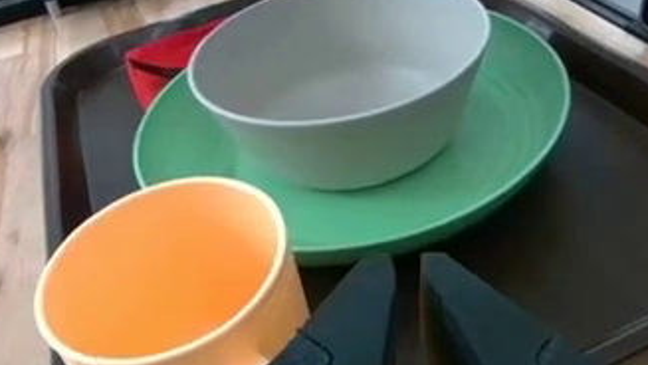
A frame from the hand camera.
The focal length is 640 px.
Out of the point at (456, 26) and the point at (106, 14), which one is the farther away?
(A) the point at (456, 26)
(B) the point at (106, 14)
B
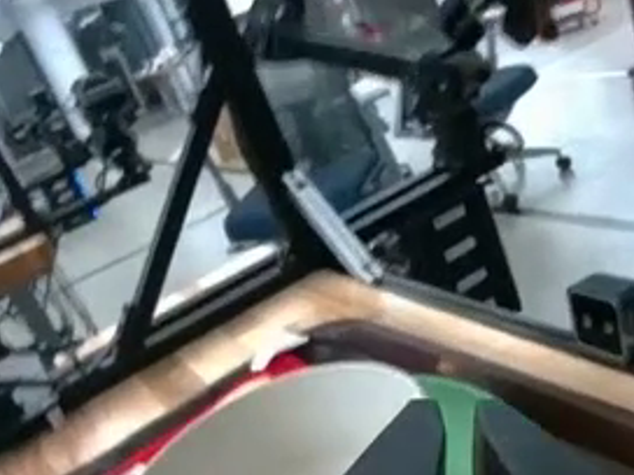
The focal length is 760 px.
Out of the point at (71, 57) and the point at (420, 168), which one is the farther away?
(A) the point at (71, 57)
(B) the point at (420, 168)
A
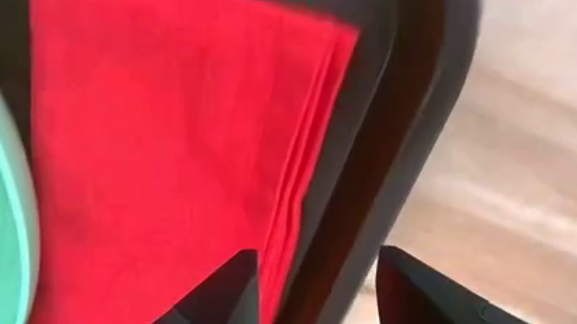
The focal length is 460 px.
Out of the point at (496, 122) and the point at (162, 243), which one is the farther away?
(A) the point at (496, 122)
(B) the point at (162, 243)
B
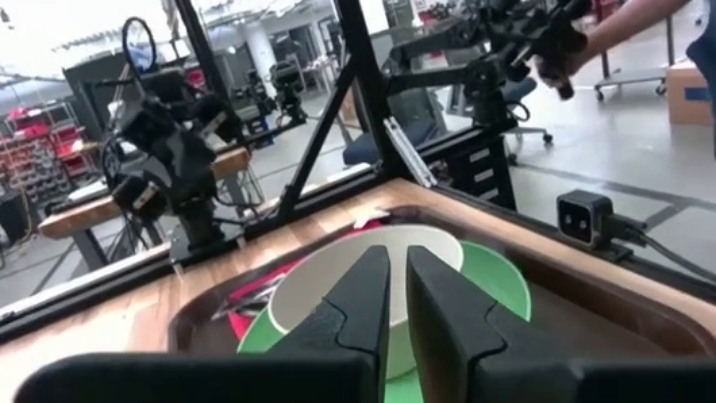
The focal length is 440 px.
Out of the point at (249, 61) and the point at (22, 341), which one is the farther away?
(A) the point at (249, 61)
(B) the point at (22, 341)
A
